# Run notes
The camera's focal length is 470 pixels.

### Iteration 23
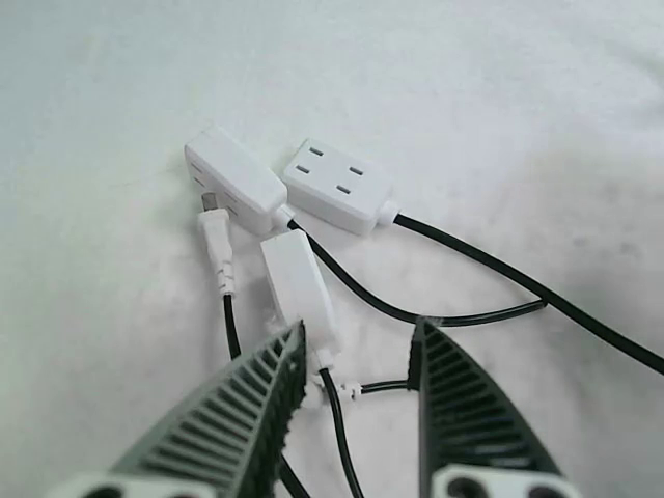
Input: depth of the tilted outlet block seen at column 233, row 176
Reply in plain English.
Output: The z-distance from the camera to the tilted outlet block seen at column 233, row 176 is 189 mm.
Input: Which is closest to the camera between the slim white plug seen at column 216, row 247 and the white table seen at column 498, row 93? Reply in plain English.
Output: In the comparison between the slim white plug seen at column 216, row 247 and the white table seen at column 498, row 93, the closer to the camera is the slim white plug.

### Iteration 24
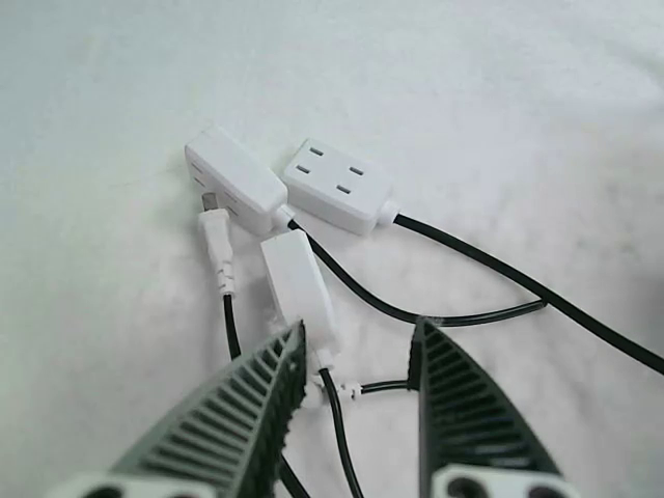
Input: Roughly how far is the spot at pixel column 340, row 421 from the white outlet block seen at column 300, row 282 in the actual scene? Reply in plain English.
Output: distance from the spot at pixel column 340, row 421 to the white outlet block seen at column 300, row 282 is roughly 49 mm
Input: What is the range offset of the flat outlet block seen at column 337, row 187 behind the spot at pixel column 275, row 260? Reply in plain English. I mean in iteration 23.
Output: How much farther the flat outlet block seen at column 337, row 187 is than the spot at pixel column 275, row 260 from the camera: 25 mm.
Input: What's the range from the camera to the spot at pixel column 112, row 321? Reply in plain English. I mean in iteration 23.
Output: The spot at pixel column 112, row 321 sits 189 mm from the camera.
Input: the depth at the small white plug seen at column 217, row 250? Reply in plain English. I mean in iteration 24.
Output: Along the camera's viewing axis, the small white plug seen at column 217, row 250 is 182 mm out.
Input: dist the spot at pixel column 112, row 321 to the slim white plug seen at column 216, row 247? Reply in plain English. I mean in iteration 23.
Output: In the real scene, the spot at pixel column 112, row 321 and the slim white plug seen at column 216, row 247 are separated by 52 mm, point to point.
